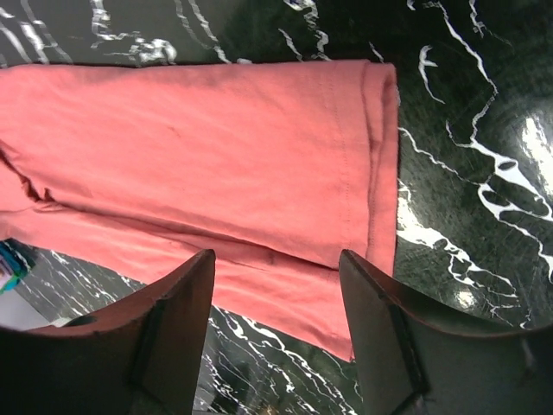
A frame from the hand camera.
Input: How far away does the spot at pixel (507, 238) sit from the point where this was shot?
A: 7 inches B: 5 inches C: 3 inches D: 12 inches
Output: A
Input: Please compare the spot at pixel (441, 341) and the spot at pixel (486, 265) and say which is nearer to the camera.
A: the spot at pixel (441, 341) B: the spot at pixel (486, 265)
Output: A
Input: How far away from the viewer does the spot at pixel (195, 191) sit?
A: 5 inches B: 3 inches C: 1 inch D: 11 inches
Output: D
Input: Along the viewing direction, how far away is the spot at pixel (13, 205)?
A: 18 inches B: 10 inches C: 54 inches D: 31 inches
Output: A
Input: Work out which of the spot at pixel (471, 274) and the spot at pixel (365, 87) is closer to the camera.
A: the spot at pixel (365, 87) B: the spot at pixel (471, 274)
Output: A
